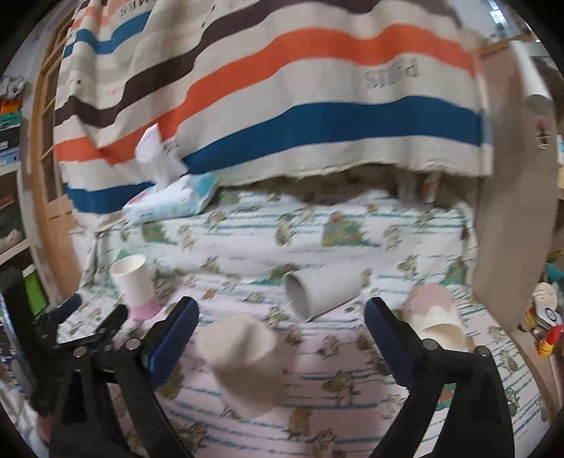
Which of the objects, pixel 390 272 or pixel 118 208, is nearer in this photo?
pixel 390 272

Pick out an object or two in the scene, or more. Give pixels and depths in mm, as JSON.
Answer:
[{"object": "beige cup", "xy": [243, 363], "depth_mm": 145}]

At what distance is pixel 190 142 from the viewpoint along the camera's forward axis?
0.405m

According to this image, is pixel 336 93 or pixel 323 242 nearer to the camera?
pixel 336 93

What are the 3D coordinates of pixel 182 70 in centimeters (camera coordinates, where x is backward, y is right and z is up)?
(-33.7, -22.2, 37.1)

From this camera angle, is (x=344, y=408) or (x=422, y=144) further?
(x=422, y=144)

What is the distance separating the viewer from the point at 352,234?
360 millimetres

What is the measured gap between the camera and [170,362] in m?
0.070

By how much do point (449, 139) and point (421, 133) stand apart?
5.1 cm

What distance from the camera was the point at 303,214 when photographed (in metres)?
0.368

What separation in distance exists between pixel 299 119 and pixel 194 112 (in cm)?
23.5

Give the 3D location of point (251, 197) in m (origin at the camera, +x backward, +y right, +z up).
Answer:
(-0.461, -0.066, 0.085)

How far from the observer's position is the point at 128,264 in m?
0.335

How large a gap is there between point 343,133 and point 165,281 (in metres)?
0.474

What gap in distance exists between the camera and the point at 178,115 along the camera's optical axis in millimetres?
381

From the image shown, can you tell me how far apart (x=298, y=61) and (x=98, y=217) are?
558mm

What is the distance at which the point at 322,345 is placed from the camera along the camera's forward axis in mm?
271

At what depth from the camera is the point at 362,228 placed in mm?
356
